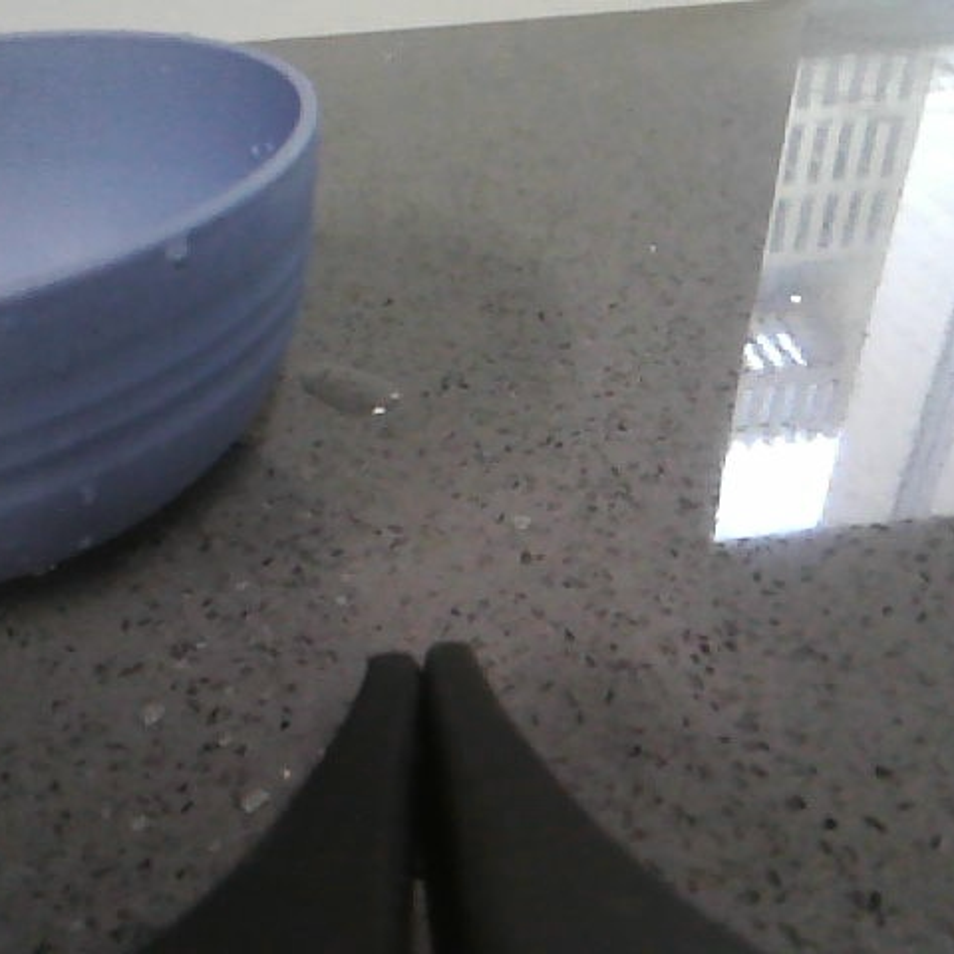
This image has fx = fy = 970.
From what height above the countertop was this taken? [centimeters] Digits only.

12.7

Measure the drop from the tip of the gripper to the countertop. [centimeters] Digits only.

3.1

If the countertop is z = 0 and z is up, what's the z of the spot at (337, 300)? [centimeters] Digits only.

0.0

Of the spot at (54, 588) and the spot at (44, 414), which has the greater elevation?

spot at (44, 414)

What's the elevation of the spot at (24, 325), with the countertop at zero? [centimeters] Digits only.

6.9

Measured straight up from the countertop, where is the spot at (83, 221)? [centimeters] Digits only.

3.2

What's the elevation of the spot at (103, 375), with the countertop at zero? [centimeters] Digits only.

5.8

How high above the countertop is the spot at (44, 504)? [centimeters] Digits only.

3.6

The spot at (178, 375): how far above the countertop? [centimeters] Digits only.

5.2

